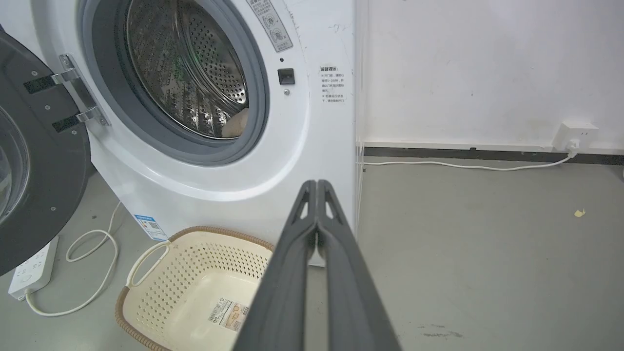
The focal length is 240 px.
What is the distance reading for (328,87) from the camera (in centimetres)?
31.4

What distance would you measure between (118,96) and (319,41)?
40.9 centimetres

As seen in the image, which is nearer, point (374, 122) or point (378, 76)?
point (378, 76)

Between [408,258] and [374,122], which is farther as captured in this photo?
[374,122]

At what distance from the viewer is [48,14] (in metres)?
0.361

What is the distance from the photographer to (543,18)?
59.6 centimetres

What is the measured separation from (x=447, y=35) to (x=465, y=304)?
0.708 metres

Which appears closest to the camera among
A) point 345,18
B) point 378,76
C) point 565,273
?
point 345,18

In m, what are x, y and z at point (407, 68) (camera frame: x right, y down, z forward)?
(0.312, -0.332, 0.756)

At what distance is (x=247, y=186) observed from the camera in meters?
0.493

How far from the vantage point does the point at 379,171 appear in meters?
0.907

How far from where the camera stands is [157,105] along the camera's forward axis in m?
0.530

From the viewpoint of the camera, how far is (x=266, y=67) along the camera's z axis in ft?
1.105

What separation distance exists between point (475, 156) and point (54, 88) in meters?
1.151

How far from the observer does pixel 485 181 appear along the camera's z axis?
79.5cm

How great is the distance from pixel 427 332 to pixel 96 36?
81.7cm

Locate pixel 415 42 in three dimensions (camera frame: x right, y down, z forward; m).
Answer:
(0.317, -0.392, 0.708)

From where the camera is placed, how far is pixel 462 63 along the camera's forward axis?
0.709 metres

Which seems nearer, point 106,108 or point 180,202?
point 106,108

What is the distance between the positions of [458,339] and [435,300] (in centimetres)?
8.2

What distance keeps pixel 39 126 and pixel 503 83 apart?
1.126 meters

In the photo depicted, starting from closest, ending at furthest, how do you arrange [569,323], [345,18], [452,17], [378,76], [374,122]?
[345,18] < [569,323] < [452,17] < [378,76] < [374,122]

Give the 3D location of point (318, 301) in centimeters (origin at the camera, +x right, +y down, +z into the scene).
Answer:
(2.1, 29.3, 54.5)
